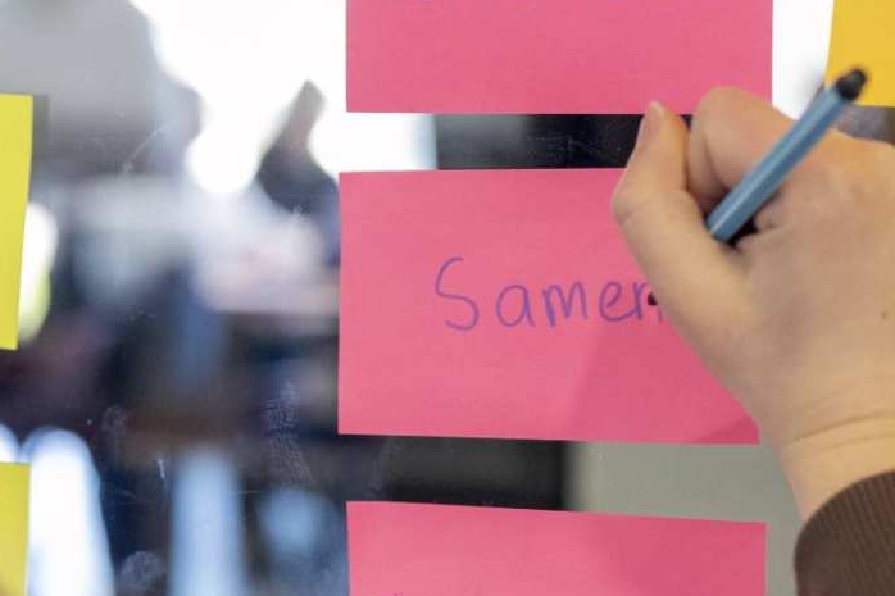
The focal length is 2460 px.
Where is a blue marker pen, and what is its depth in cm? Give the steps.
Pixel: (784, 158)
Endpoints: (714, 237), (861, 71)
Apparent size = √((861 - 714)² + (237 - 71)²) = 222 px
Real size ≈ 5.7 cm
Distance from the camera = focal length × real size / apparent size = 2460 × 5.7 / 222 = 63.2 cm
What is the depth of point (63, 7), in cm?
78.6
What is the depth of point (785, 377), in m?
0.65
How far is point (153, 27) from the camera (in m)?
0.77
